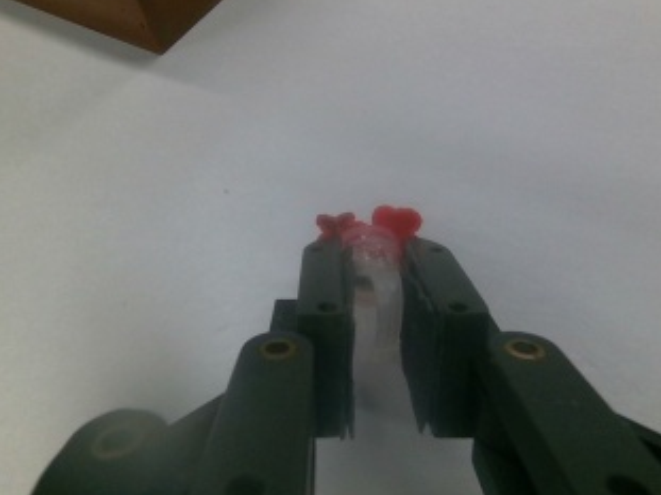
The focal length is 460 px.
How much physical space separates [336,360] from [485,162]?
10.0 cm

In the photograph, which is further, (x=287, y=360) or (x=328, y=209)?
(x=328, y=209)

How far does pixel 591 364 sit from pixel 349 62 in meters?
0.13

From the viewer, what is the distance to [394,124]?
158mm

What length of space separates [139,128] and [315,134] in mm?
63

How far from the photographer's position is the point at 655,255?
13.0 cm

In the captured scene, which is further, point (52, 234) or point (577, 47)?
point (577, 47)

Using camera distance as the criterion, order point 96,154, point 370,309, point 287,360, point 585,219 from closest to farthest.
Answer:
point 287,360, point 370,309, point 585,219, point 96,154

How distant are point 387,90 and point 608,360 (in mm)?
110

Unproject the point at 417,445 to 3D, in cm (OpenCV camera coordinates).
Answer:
(2.1, 4.7, 11.0)

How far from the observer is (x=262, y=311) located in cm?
12.8

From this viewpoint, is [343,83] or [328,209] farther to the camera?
[343,83]

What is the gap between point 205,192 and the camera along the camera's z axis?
148mm

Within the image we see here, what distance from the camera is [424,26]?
18.1 cm

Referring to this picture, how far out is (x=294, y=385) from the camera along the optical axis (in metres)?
0.06

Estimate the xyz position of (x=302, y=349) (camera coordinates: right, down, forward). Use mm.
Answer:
(-4, 15, 68)

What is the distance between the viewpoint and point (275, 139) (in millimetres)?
157

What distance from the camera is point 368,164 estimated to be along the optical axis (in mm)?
150

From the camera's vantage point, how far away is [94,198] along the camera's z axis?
149 mm

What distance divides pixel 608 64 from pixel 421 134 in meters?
0.08

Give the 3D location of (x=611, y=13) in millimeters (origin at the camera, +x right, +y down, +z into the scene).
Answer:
(111, -92, 180)

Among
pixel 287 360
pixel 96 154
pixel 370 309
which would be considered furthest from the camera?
pixel 96 154

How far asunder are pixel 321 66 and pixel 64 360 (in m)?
0.13
